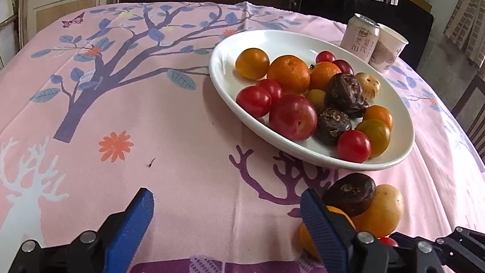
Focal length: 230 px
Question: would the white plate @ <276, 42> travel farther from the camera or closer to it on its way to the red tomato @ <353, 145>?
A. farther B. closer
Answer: B

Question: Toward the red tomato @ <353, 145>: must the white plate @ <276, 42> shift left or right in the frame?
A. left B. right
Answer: B

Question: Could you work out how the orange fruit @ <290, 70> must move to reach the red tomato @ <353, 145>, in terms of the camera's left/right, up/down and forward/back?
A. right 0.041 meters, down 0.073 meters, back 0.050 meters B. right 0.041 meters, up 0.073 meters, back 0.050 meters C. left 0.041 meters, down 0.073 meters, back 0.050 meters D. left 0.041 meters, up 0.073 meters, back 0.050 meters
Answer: A

